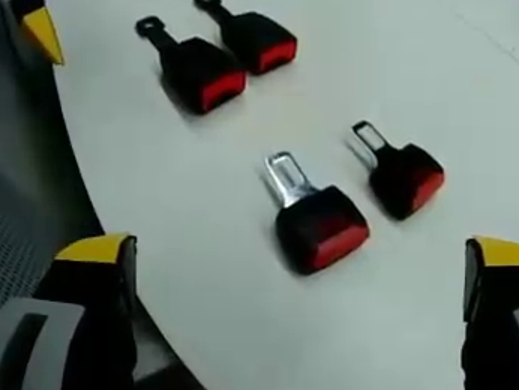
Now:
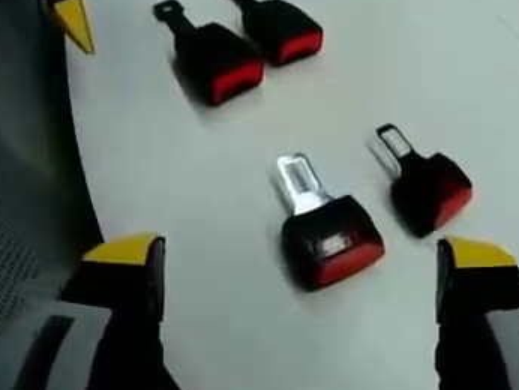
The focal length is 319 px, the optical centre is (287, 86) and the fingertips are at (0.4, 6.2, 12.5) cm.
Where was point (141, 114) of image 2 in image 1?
[133, 127]
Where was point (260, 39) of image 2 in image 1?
[238, 50]
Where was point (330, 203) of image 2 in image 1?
[317, 195]
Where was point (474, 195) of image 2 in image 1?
[446, 180]
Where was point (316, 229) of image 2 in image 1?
[308, 219]
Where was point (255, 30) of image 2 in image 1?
[233, 42]
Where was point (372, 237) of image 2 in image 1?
[358, 223]
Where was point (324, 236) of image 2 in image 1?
[315, 224]
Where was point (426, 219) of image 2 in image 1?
[404, 204]
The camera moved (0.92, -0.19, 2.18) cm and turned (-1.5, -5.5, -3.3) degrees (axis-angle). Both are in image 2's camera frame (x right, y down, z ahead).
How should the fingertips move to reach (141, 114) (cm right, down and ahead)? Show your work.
Same point in image 1: (133, 127)
Lens distortion: too large to triangulate
Depth ≈ 23.3 cm
Right of the camera ≈ -11.5 cm
Down from the camera ≈ 2.3 cm
From the fingertips = (right, down, depth) - fingertips = (-11.5, 2.3, 23.3) - (0.4, 6.2, 12.5) = (-11.9, -3.9, 10.8) cm
Would the fingertips close on that exact spot? no
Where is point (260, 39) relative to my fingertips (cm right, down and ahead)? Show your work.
Same point in image 1: (238, 50)
Lens distortion: small
With the camera's turn undone = (238, 50) rotated by (1.5, 5.5, 3.3) degrees = (271, 40)
Disparity in x = 271 - 260 = 11 px
Pixels from centre = 271 - 287 = -16 px
Depth = (focal length × move right - pixels from centre × move ahead) / disparity = (319 × 0.92 - (-16) × 2.18) / 11 = (293.48 - (-34.88)) / 11 = 328.36 / 11 = 29.9 cm
Right of the camera = (x - centre x) × depth / focal length = (260 - 287) × 29.9 / 319 = -2.5 cm
Down from the camera = (y - centre y) × depth / focal length = (39 - 86) × 29.9 / 319 = -4.4 cm
From the fingertips = (right, down, depth) - fingertips = (-2.5, -4.4, 29.9) - (0.4, 6.2, 12.5) = (-2.9, -10.6, 17.4) cm
Would the fingertips close on that exact spot? no
